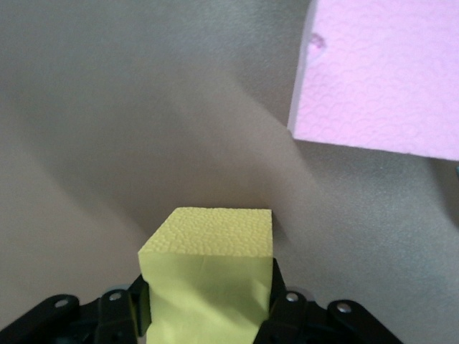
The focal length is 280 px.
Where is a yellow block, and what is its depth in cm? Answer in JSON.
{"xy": [206, 261], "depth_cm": 11.9}
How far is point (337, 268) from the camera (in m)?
0.173
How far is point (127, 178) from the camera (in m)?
0.185
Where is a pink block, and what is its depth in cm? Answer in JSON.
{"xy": [378, 85], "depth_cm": 9.4}
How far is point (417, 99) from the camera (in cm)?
9.3
